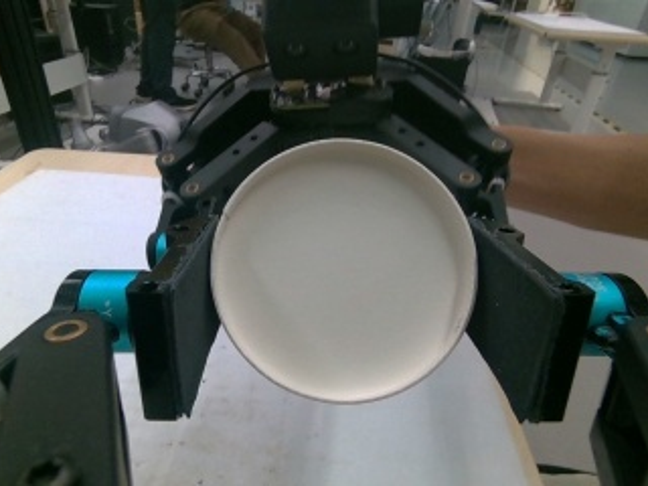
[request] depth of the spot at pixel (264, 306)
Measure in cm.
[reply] About 8.6 cm.
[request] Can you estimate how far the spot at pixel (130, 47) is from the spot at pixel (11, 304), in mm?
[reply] Estimated: 3832 mm.
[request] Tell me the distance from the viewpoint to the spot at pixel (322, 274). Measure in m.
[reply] Roughly 0.089 m.
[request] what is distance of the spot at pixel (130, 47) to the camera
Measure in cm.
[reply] It's about 351.7 cm away.
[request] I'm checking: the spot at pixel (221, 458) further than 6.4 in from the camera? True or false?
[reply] True.
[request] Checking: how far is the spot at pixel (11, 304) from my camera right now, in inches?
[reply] Depth: 13.2 in.
